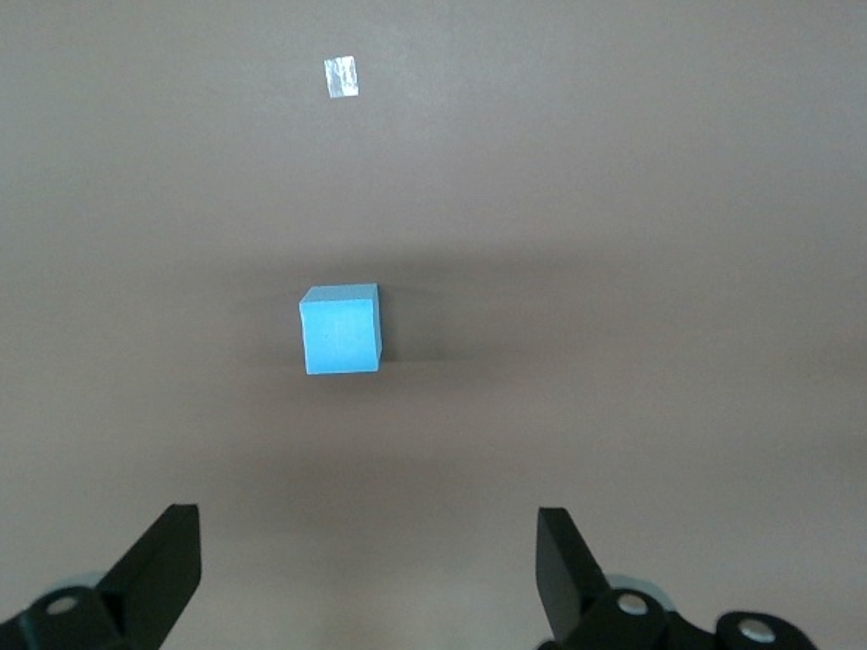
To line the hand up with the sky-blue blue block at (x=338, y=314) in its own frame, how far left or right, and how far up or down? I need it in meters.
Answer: left by 0.044, up by 0.028
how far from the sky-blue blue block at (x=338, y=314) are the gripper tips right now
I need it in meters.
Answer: 0.291
